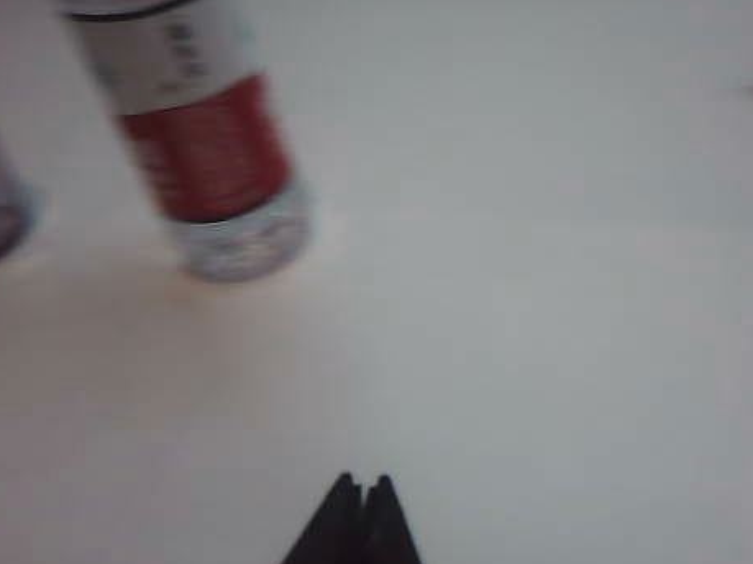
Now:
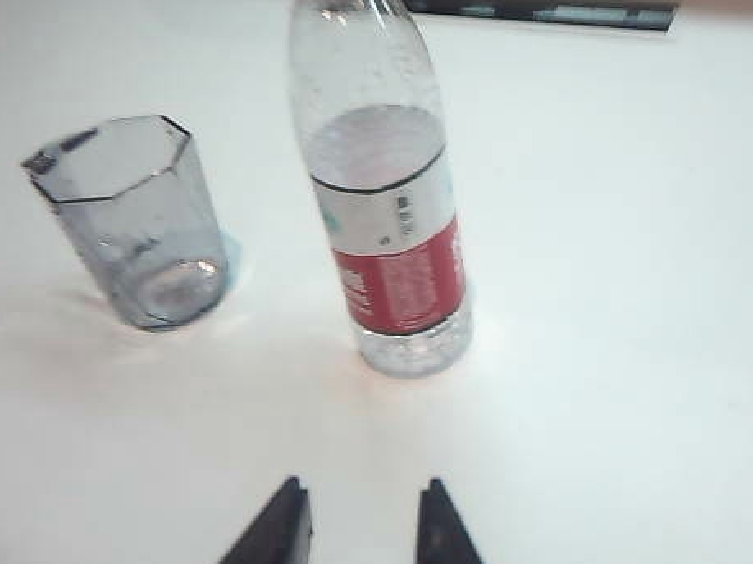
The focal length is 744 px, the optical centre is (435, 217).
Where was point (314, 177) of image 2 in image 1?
[75, 20]
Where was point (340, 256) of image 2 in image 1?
[125, 122]
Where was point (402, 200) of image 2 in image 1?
[179, 30]
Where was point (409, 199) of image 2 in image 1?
[187, 29]
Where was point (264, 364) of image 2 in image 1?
[67, 293]
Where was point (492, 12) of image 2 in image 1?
out of view
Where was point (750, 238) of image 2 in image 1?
[586, 109]
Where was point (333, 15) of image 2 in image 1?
out of view
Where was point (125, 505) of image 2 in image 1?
out of view
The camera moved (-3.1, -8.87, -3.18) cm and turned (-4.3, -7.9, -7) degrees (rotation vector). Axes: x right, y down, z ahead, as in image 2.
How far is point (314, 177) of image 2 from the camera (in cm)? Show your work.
Match in image 1: (75, 20)
Lens distortion: small
With the camera's turn undone = (75, 20) rotated by (4.3, 7.9, 7) degrees = (216, -64)
Parallax in y = -64 - 177 = -241 px
Pixels from centre = -64 - 217 = -281 px
Depth = (focal length × move down - pixels from centre × move ahead) / parallax = (744 × (-8.87) - (-281) × (-3.18)) / (-241) = (-6599.28 - 893.58) / (-241) = -7492.86 / (-241) = 31.1 cm
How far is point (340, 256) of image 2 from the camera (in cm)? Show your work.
Match in image 1: (125, 122)
Lens distortion: small
With the camera's turn undone = (125, 122) rotated by (4.3, 7.9, 7) degrees = (252, 40)
Parallax in y = 40 - 256 = -216 px
Pixels from centre = 40 - 217 = -177 px
Depth = (focal length × move down - pixels from centre × move ahead) / parallax = (744 × (-8.87) - (-177) × (-3.18)) / (-216) = (-6599.28 - 562.86) / (-216) = -7162.14 / (-216) = 33.2 cm
